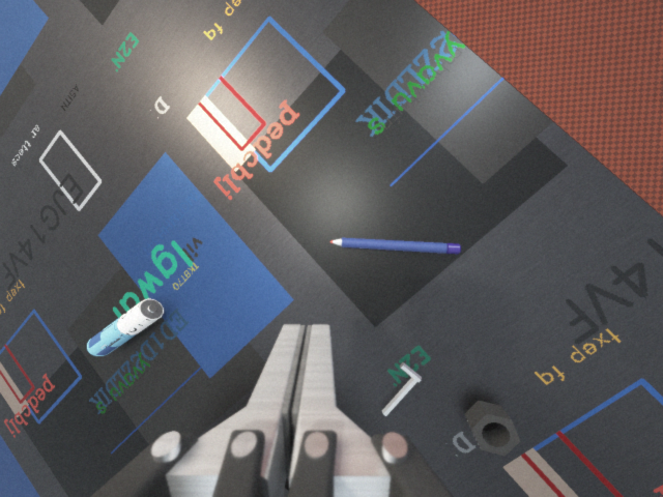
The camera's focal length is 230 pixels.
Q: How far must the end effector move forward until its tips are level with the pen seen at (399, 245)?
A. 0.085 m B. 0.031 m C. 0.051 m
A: A
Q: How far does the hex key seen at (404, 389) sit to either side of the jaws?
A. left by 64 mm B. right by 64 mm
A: B
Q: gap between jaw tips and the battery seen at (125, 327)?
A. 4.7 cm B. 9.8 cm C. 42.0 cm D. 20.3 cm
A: D
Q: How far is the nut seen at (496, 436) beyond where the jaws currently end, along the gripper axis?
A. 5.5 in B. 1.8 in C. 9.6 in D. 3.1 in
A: B
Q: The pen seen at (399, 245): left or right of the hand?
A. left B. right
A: B
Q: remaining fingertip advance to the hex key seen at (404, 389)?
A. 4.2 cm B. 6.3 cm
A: B
